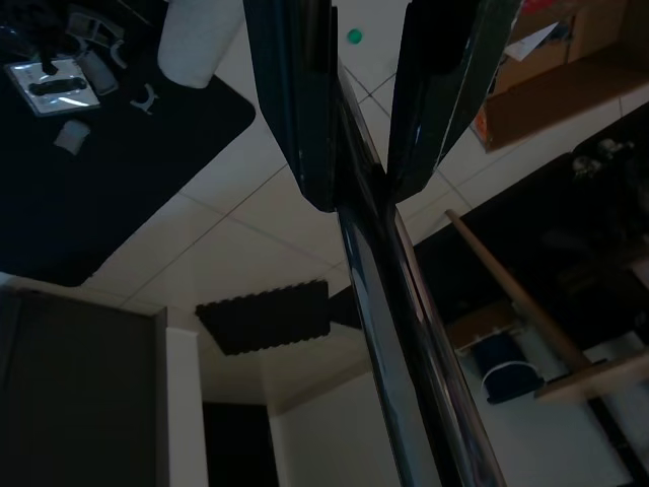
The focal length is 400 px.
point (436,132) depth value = 8 cm
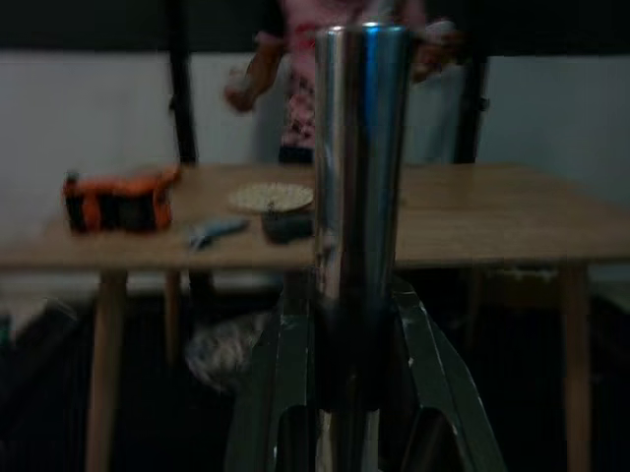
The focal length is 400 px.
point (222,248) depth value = 56 cm
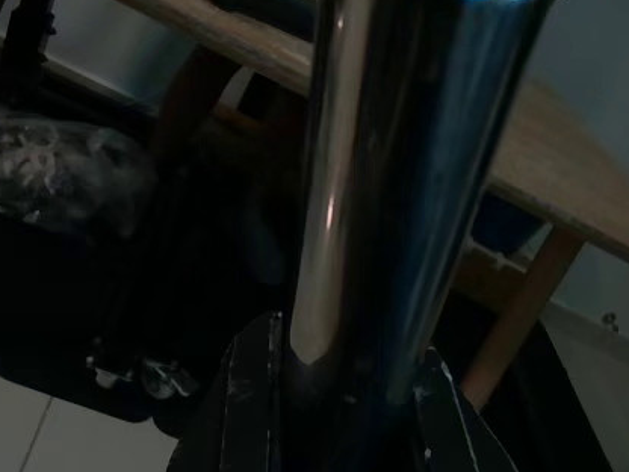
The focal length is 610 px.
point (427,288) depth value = 6 cm
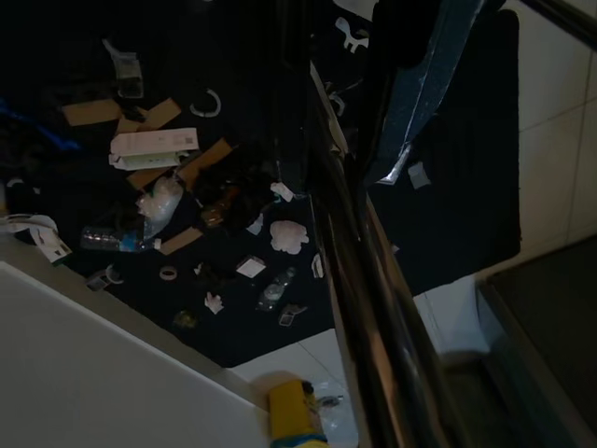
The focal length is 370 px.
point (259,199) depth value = 79 cm
